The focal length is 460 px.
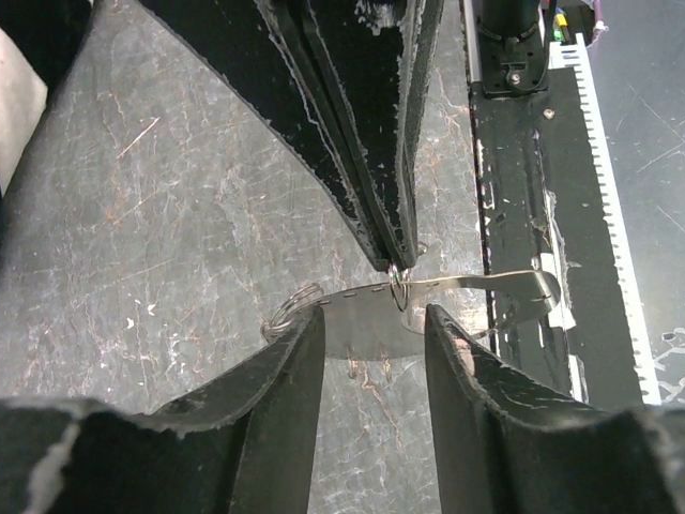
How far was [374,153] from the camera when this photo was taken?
99 mm

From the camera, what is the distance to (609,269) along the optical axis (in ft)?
1.303

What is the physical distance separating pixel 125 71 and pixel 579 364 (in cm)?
63.0

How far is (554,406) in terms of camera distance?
0.070 meters

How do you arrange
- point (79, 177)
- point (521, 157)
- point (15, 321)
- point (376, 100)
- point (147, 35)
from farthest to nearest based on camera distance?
point (147, 35), point (79, 177), point (15, 321), point (521, 157), point (376, 100)

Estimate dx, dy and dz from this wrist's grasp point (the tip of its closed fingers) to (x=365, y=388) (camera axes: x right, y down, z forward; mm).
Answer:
(11, 96, 257)

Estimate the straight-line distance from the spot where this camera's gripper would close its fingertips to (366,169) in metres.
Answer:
0.060

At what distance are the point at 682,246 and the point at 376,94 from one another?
1.403 ft

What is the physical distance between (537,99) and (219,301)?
392 millimetres

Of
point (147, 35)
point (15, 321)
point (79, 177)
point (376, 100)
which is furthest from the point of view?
point (147, 35)

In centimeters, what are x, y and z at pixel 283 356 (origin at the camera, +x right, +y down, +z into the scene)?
(-1.3, 2.1, 10.2)

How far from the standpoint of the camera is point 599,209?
41.9cm

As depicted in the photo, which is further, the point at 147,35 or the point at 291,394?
the point at 147,35

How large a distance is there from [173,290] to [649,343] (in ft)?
1.455

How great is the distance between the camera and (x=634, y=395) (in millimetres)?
355

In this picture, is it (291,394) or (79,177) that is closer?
(291,394)

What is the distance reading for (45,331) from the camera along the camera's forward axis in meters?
0.492

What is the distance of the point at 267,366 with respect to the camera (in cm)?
9.5

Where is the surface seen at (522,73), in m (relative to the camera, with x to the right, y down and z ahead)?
(0.195, -0.199, 0.486)

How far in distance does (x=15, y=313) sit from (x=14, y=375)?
0.067 metres

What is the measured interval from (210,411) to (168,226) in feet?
1.553

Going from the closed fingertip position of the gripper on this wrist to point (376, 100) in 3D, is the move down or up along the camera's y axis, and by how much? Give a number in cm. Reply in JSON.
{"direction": "up", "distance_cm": 4.9}

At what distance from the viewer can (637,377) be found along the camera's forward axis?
1.180 ft

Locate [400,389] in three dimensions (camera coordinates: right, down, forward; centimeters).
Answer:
(5.1, 11.5, 40.0)

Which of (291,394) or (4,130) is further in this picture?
(4,130)

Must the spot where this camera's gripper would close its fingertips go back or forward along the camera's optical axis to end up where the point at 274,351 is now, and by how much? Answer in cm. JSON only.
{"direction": "back", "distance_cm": 4.4}

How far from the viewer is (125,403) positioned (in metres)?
0.446
